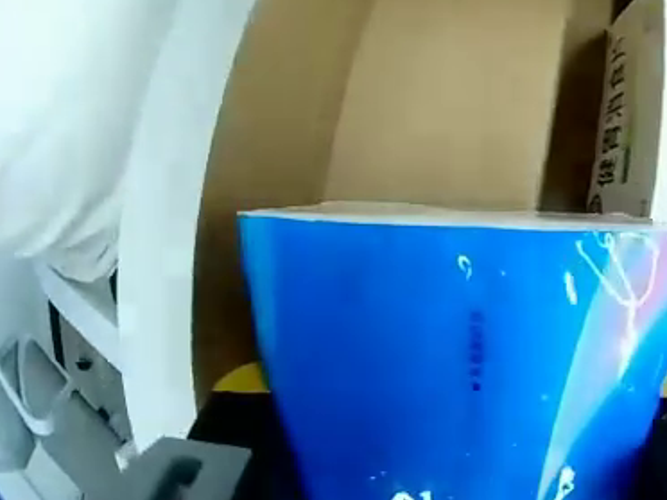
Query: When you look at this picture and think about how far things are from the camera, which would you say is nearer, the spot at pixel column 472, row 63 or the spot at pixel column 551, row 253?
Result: The spot at pixel column 551, row 253.
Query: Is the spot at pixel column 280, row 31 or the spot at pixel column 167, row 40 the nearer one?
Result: The spot at pixel column 280, row 31.
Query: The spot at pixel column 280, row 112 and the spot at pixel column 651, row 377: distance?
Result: 4.8 inches.
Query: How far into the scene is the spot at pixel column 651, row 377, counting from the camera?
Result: 2.0 inches.
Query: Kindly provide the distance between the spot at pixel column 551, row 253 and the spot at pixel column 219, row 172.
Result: 3.2 inches.
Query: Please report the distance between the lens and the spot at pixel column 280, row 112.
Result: 4.5 inches.
